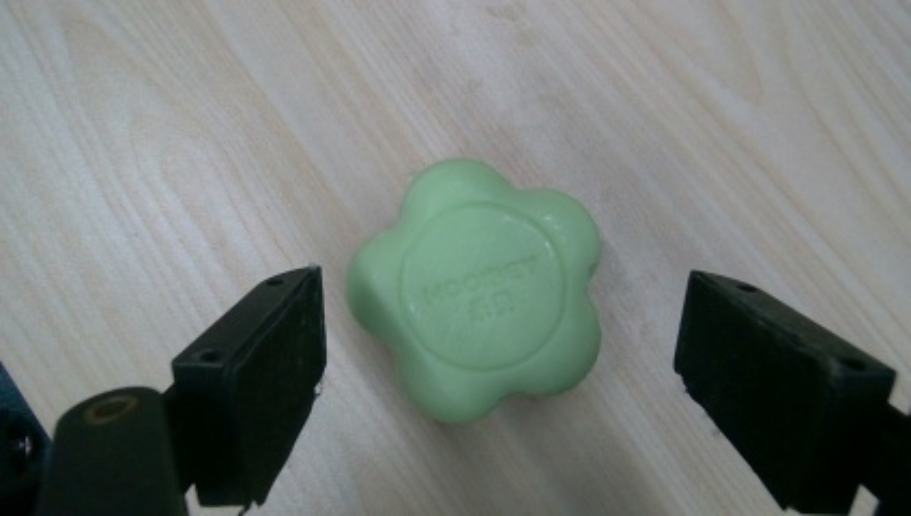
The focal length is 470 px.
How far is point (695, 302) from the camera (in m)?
0.090
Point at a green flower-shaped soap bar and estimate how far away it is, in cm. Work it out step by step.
Location: (469, 278)
Edges: (414, 183), (558, 389)
Apparent span = sqrt((558 - 414)^2 + (389 - 183)^2) = 251 px
Real span ≈ 6.1 cm
Depth = focal length * real span / apparent span = 470 * 6.1 / 251 = 11.4 cm
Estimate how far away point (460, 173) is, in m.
0.114
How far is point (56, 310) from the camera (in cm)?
13.8
